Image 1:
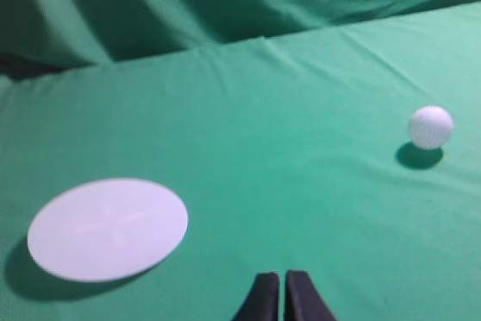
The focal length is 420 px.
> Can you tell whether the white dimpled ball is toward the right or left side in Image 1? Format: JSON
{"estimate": "right"}
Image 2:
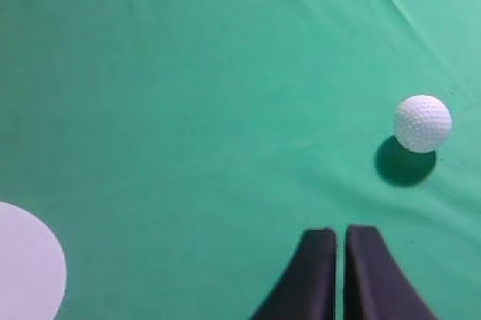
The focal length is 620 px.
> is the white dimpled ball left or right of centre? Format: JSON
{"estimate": "right"}
